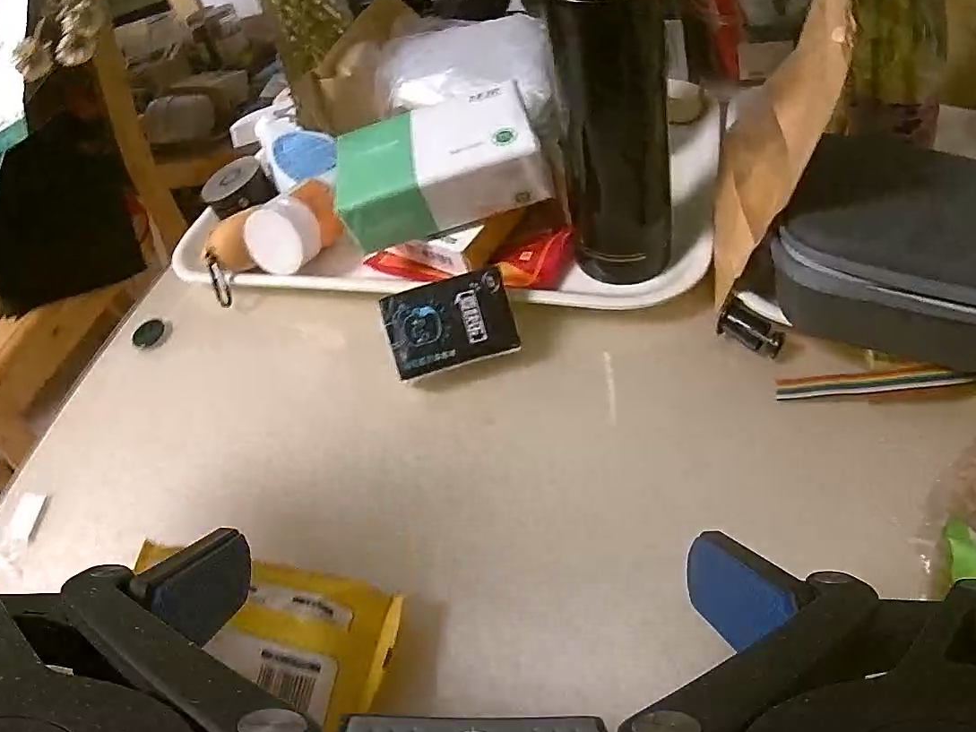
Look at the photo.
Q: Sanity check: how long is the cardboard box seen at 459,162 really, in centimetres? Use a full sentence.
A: Measured along its longest side, the cardboard box seen at 459,162 is about 13.1cm.
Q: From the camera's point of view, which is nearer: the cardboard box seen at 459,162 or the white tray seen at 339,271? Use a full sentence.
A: In this photo, of the cardboard box seen at 459,162 and the white tray seen at 339,271, the one closer to the camera is the cardboard box.
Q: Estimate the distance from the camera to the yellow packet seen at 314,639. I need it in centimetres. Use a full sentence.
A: The yellow packet seen at 314,639 is at a depth of 27.0cm.
